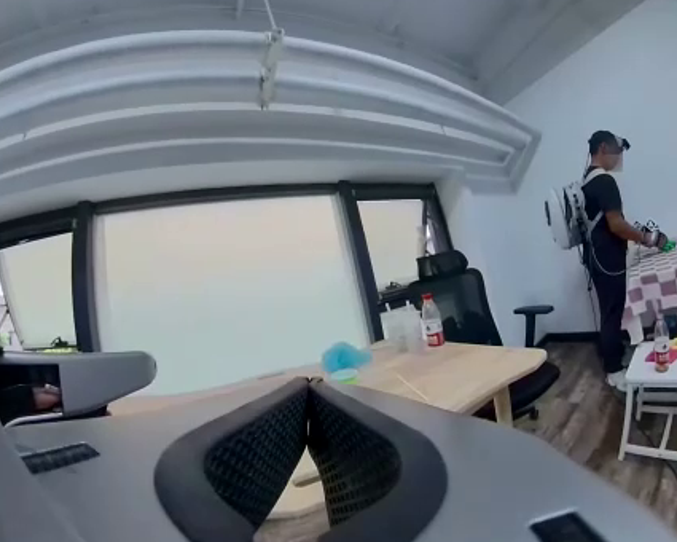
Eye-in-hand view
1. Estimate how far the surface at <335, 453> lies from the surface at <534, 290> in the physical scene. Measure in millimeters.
2866 millimeters.
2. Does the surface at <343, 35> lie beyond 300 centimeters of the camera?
No.
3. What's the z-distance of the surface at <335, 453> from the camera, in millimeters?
87 millimeters.
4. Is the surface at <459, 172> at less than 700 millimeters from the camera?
No.
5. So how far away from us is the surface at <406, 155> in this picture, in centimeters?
156.9 centimeters.
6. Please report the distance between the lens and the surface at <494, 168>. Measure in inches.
85.0 inches.
